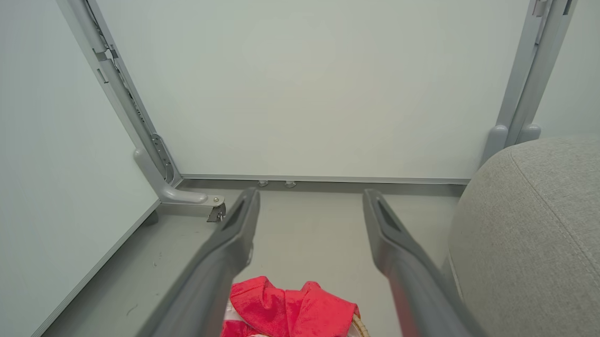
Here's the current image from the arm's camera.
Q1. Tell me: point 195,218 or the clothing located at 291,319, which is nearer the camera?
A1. Pretty sure it's the clothing located at 291,319.

